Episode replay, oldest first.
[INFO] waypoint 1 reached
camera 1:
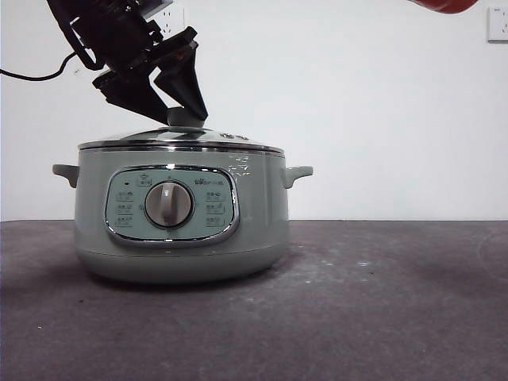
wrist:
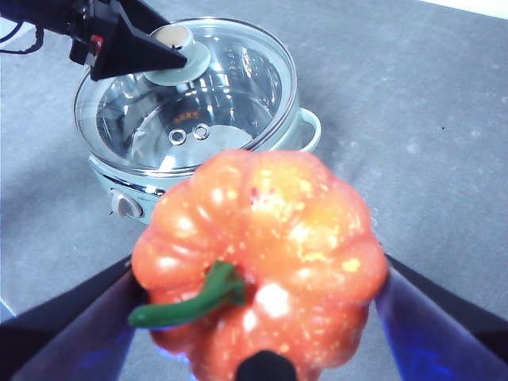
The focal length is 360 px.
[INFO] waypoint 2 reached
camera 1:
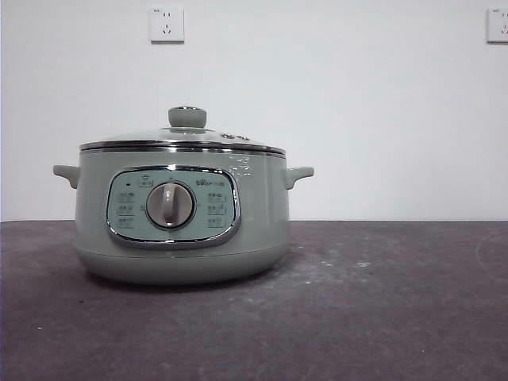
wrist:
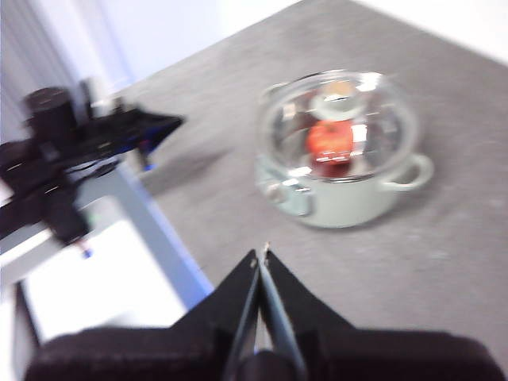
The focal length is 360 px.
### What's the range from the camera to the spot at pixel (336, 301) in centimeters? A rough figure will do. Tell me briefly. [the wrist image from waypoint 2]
Approximately 52 cm.

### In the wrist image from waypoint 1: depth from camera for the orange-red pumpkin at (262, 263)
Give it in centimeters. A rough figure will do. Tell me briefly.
10 cm from the camera.

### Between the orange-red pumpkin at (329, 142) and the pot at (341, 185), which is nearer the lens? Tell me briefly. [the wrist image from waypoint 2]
The pot.

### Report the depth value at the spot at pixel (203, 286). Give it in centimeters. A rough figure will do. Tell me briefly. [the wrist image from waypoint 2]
Around 56 cm.

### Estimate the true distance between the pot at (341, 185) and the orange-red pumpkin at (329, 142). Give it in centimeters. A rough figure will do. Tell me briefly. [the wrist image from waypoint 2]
11 cm or so.

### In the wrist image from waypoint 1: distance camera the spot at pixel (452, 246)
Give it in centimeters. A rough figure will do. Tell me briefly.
40 cm from the camera.

